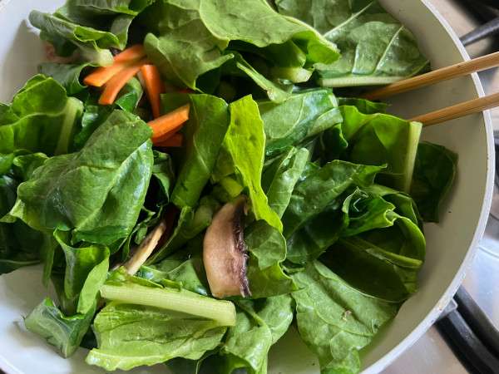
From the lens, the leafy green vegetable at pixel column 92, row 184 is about thirty-eight centimetres away.
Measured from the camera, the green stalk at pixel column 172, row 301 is thirty-nine centimetres away.
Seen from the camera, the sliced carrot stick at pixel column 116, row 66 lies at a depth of forty-three centimetres.
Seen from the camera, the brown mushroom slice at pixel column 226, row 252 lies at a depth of forty centimetres.
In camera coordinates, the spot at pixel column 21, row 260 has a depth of forty-two centimetres.
